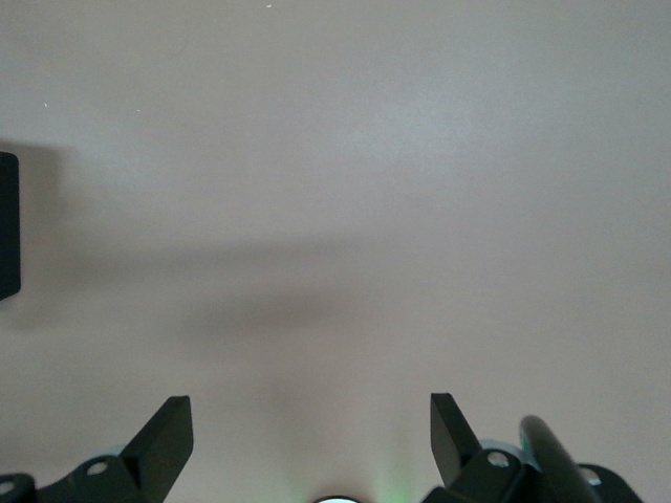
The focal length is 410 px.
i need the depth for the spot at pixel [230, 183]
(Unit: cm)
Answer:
The depth is 61.3 centimetres.
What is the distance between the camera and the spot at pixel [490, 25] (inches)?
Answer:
It's about 21.9 inches away.
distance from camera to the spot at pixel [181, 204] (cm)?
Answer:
Roughly 62.3 centimetres.
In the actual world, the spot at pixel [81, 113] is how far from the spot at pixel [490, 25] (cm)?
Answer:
About 60.7 centimetres.
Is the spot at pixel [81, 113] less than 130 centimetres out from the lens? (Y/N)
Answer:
Y.
